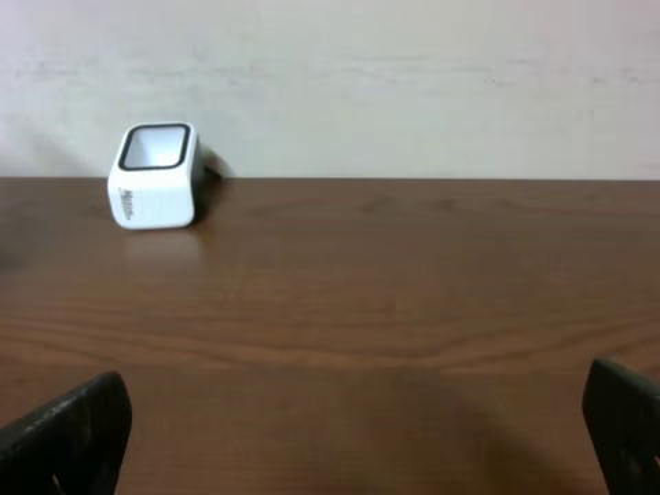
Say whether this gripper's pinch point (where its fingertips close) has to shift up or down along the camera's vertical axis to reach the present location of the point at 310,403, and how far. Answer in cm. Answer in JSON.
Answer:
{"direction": "down", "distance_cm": 6.8}

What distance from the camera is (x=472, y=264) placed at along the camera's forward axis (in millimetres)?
425

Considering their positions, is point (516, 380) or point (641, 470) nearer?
point (641, 470)

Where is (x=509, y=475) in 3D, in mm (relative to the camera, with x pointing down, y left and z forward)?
(128, -101, 246)

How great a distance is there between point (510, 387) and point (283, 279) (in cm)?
21.2

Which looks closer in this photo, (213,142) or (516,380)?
(516,380)

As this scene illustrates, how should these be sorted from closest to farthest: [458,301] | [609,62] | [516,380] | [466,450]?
[466,450] → [516,380] → [458,301] → [609,62]

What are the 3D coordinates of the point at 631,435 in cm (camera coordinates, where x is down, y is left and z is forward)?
(3.4, -5.5, 7.8)

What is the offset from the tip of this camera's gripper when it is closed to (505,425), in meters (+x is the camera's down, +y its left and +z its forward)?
(0.077, -0.106, 0.178)

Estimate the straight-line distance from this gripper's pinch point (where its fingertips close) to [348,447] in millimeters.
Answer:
191

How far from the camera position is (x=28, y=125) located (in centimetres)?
60.4

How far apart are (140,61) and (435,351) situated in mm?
485

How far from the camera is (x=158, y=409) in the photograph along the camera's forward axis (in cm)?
29.6

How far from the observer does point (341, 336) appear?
34.8 cm

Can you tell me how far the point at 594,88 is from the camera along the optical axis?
1.708ft

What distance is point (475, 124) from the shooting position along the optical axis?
55.4 centimetres

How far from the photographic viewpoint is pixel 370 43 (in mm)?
516

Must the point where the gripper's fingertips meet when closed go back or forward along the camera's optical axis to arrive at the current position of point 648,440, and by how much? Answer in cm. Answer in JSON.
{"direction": "back", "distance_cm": 2.1}

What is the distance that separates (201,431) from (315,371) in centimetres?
8.3

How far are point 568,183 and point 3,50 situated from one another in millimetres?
732

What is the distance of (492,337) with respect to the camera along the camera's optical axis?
34.0 cm

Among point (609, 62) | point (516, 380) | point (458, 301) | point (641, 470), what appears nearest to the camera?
point (641, 470)

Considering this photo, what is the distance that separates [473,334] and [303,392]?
0.140 m

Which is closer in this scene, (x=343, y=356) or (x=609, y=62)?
(x=343, y=356)

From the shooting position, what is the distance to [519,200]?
53.8 centimetres

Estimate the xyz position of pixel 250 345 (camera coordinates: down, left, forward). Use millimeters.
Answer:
(75, 60, 343)

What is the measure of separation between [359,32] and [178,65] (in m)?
0.223
